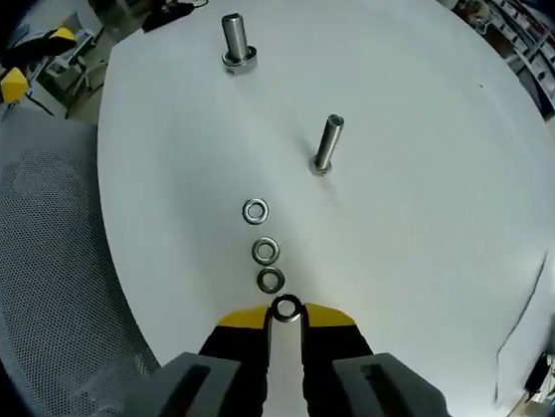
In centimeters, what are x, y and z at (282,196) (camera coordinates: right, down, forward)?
(0.4, -0.9, 15.6)

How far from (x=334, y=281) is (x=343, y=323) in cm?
6.2

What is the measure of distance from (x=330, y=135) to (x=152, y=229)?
15.4 cm

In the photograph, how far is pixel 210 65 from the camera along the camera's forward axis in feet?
0.64

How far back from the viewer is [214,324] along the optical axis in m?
0.14

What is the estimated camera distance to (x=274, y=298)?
0.461 ft

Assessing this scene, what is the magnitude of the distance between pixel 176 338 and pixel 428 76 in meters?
0.41

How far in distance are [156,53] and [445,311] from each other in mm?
483

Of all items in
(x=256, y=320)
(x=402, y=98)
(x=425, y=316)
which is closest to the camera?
(x=256, y=320)

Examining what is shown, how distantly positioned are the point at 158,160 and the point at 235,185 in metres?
0.08

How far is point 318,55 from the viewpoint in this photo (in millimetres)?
192

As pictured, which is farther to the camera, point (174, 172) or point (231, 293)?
point (174, 172)

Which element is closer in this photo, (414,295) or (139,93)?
(414,295)

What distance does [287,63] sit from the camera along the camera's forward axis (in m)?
0.19

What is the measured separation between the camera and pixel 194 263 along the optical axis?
148mm

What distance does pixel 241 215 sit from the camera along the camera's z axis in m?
0.15

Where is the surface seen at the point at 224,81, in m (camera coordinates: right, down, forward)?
(-0.056, -0.134, 0.186)

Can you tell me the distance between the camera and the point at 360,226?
0.15 meters

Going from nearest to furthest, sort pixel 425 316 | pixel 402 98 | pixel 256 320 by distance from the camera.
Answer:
pixel 256 320
pixel 425 316
pixel 402 98

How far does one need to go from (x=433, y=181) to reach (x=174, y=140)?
24.4 cm

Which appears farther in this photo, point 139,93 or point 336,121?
point 139,93

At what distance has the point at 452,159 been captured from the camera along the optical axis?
0.16 m

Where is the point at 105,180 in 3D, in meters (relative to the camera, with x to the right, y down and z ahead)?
(-0.184, -0.031, 0.168)
